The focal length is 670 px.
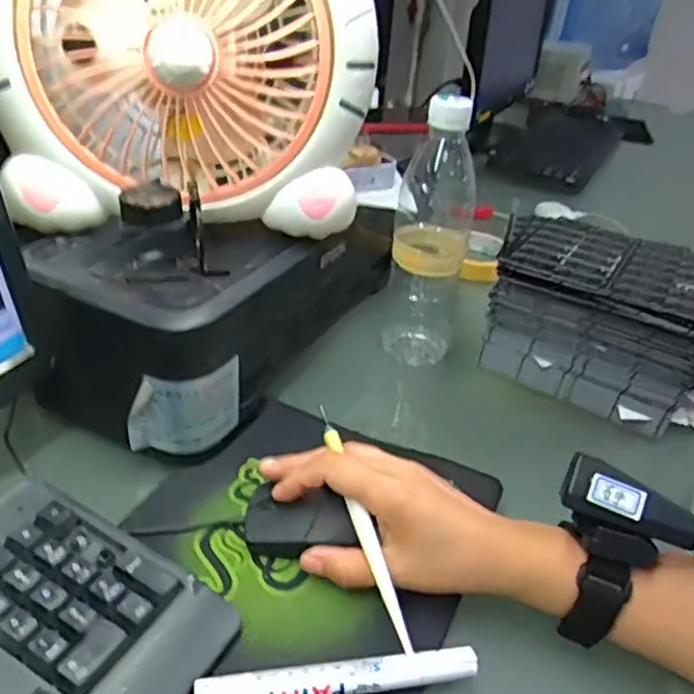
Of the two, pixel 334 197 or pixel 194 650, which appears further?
pixel 334 197

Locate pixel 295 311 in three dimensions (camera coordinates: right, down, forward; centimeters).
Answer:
(-4.1, -2.9, 53.6)

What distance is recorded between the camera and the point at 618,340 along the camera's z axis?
0.534 m

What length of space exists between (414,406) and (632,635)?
0.308 metres

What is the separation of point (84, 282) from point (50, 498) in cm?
13.9

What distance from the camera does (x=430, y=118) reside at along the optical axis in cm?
51.4

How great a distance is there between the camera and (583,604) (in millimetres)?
367

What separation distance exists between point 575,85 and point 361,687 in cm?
162.6

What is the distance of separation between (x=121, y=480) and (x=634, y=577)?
13.36 inches

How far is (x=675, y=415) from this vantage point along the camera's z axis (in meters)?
0.563

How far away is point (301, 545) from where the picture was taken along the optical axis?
401mm

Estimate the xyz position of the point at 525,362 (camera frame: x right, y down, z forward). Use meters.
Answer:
(0.158, 0.013, 0.592)

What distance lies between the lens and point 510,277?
55.4 centimetres

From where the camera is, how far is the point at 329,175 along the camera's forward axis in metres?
0.488

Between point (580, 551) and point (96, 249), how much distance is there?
370 millimetres

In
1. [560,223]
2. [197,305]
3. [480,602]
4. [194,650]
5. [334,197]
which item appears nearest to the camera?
[194,650]

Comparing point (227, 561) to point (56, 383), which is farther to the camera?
point (56, 383)

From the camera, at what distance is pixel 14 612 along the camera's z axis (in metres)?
0.330

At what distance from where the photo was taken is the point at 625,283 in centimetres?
53.3

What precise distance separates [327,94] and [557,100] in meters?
1.391

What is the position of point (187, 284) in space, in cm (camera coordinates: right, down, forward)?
(-10.5, -4.2, 44.2)

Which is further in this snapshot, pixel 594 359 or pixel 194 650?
pixel 594 359

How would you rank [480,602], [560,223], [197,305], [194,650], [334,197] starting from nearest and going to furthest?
[194,650], [480,602], [197,305], [334,197], [560,223]
